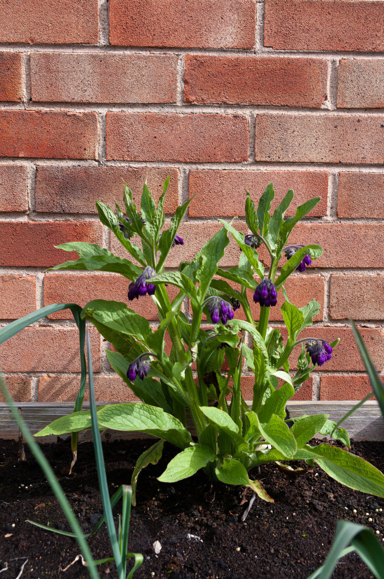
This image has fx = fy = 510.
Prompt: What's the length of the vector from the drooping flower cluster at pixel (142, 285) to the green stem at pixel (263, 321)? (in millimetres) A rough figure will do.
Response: 198

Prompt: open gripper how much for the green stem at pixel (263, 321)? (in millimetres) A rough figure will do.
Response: 12

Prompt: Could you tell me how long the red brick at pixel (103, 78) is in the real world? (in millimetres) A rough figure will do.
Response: 233

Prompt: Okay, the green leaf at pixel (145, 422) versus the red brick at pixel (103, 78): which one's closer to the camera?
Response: green leaf

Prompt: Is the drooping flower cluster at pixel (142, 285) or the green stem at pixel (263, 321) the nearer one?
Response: drooping flower cluster

